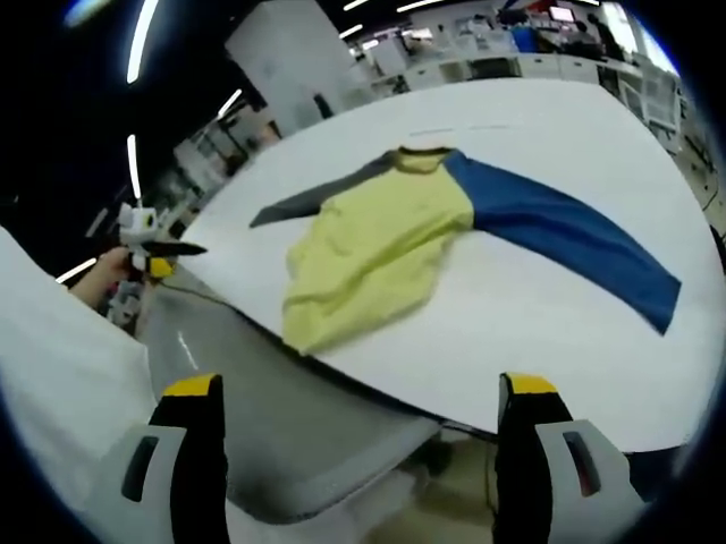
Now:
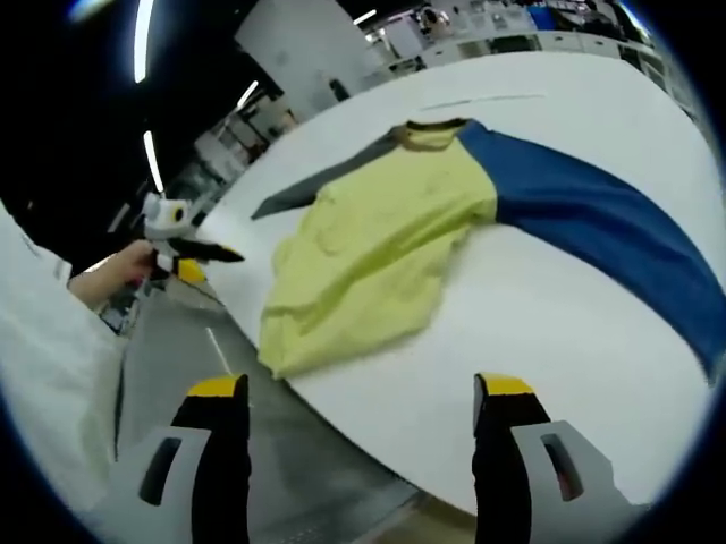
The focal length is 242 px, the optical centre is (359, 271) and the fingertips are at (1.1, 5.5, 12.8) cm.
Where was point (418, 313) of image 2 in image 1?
[420, 293]
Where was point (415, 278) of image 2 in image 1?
[416, 269]
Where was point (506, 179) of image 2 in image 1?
[481, 198]
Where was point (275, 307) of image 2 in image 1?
[297, 297]
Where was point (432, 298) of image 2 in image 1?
[430, 282]
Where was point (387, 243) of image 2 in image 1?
[391, 245]
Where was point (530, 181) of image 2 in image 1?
[500, 200]
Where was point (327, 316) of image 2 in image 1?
[346, 301]
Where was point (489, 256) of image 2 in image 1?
[469, 254]
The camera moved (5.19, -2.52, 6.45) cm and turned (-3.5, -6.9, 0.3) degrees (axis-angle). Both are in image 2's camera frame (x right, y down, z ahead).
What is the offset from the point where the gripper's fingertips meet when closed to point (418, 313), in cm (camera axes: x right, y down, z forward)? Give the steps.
Same point in image 1: (420, 293)
Lens distortion: small
Without the rotation = (420, 293) rotated by (3.5, 6.9, -0.3) degrees = (452, 278)
Parallax in y = 278 - 313 = -35 px
Pixels from centre = 278 - 271 = 7 px
Depth = (focal length · move down - pixels from centre · move ahead) / parallax = (242 · (-2.52) - 7 · 6.45) / (-35) = (-609.84 - 45.15) / (-35) = -654.99 / (-35) = 18.7 cm
Right of the camera ≈ 4.7 cm
Down from the camera ≈ 3.3 cm
From the fingertips = (right, down, depth) - fingertips = (4.7, 3.3, 18.7) - (1.1, 5.5, 12.8) = (3.6, -2.2, 5.9) cm
Would closing now pinch that exact spot? no
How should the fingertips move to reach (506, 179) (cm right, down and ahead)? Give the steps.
Same point in image 1: (481, 198)
Lens distortion: too large to triangulate
Depth ≈ 20.2 cm
Right of the camera ≈ 15.1 cm
Down from the camera ≈ -9.5 cm
From the fingertips = (right, down, depth) - fingertips = (15.1, -9.5, 20.2) - (1.1, 5.5, 12.8) = (14.0, -15.0, 7.4) cm
Would closing now pinch that exact spot? no
